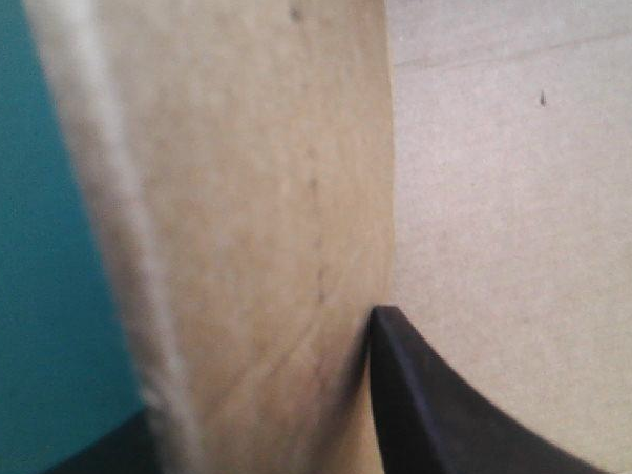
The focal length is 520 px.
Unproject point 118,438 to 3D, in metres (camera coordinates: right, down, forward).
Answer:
(-0.026, 0.026, 0.070)

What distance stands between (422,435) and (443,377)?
0.051 feet

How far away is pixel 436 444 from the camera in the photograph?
0.07 meters

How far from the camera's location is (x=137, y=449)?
0.07 meters

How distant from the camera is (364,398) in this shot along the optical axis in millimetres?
122

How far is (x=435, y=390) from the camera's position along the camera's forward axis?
0.08 m

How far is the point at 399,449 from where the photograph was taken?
92 millimetres

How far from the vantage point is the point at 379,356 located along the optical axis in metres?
0.11

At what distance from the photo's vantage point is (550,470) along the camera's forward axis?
6.2cm

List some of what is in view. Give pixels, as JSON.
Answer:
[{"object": "brown cardboard box", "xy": [250, 192]}]

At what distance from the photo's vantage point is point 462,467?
2.47 inches

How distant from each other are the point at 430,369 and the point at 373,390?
0.03m

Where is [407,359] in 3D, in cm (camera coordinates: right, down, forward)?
(1.6, 2.1, 9.2)
